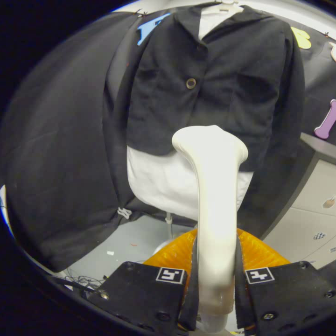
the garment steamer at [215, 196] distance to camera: 0.122 meters
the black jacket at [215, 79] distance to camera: 0.250 meters
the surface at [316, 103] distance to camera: 0.421 meters
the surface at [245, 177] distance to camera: 0.292 meters
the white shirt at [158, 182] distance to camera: 0.380 meters
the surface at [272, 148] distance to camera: 0.279 meters
